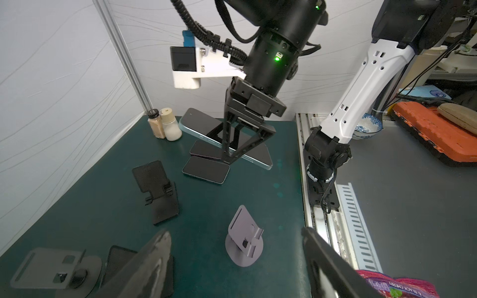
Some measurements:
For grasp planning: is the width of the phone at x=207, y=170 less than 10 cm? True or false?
True
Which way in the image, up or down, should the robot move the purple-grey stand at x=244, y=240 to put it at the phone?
Up
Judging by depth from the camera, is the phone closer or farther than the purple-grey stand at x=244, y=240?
Farther
